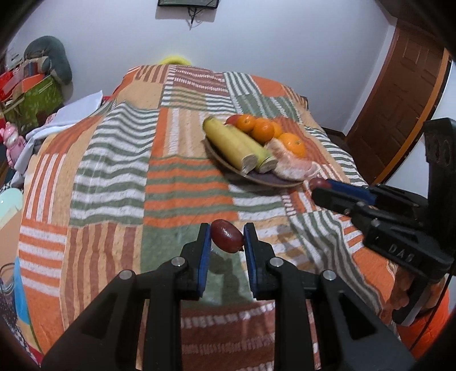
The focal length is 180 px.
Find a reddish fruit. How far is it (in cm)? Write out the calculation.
Position in the image: (225, 235)
Edge pixels: (211, 223), (241, 249)
Apparent size = sqrt((241 - 211)^2 + (249 - 223)^2) = 40 px
Real size: about 2.7 cm
Distance from the camera = focal length * real size / apparent size = 180 * 2.7 / 40 = 12.2 cm
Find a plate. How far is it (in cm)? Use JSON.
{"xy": [254, 178], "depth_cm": 23.7}
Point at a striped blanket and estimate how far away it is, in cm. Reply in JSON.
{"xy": [122, 187], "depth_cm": 20.2}
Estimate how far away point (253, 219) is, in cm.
22.4
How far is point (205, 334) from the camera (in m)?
0.110
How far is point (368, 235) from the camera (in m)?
0.079
